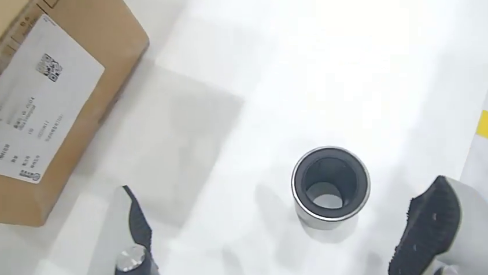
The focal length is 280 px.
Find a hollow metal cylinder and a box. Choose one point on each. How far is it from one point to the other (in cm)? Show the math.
Hollow metal cylinder: at (331, 172), depth ≈ 20.8 cm
Box: at (30, 44), depth ≈ 20.1 cm
Offset in the image plane ≈ 25.0 cm
Depth offset = 20.8 − 20.1 = 0.7 cm
Total distance = √(offset in the image plane² + depth offset²) = √(25.0² + 0.7²) = 25.0 cm
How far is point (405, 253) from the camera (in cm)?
9.3
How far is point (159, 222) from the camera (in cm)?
25.8
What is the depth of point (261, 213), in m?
0.25
